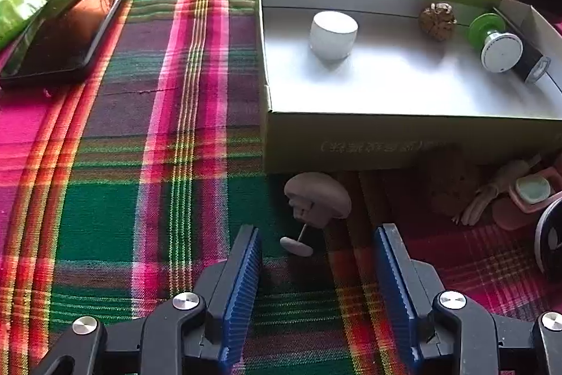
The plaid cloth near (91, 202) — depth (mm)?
Close to 124 millimetres.
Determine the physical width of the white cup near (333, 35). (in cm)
I'd put it at 3 centimetres.
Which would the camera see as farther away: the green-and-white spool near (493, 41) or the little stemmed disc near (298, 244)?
I think the green-and-white spool.
